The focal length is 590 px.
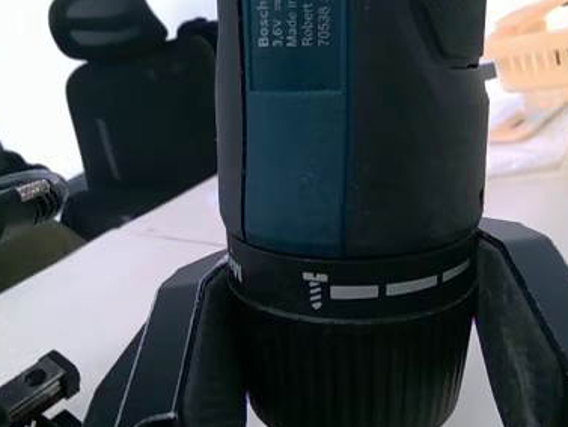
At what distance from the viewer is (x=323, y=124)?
6.9 centimetres

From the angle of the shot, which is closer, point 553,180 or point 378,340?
point 378,340

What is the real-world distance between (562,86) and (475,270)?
400mm

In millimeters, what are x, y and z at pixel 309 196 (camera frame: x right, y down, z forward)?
(3, -2, 72)

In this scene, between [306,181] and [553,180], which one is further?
[553,180]

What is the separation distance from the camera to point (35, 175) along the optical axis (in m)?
0.149

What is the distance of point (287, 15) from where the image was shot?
6.8cm

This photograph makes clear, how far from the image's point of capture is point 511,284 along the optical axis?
0.072m

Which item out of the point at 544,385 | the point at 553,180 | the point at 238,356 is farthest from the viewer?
the point at 553,180

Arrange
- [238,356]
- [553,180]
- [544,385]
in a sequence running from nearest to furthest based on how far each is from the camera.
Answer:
[544,385]
[238,356]
[553,180]

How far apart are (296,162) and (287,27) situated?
0.016m

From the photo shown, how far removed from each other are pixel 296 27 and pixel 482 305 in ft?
0.156

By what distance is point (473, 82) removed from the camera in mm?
73

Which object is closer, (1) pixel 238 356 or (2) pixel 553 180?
(1) pixel 238 356

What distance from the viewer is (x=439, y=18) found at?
6.8cm

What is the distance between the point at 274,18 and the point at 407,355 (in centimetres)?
4.6

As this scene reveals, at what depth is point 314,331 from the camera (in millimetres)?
77

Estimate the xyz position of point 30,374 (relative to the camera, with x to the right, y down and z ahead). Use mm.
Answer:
(-61, 39, 142)

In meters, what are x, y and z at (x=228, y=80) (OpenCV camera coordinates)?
(-0.007, -0.017, 0.075)

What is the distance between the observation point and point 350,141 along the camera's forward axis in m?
0.069

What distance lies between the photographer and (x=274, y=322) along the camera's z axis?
0.079 meters
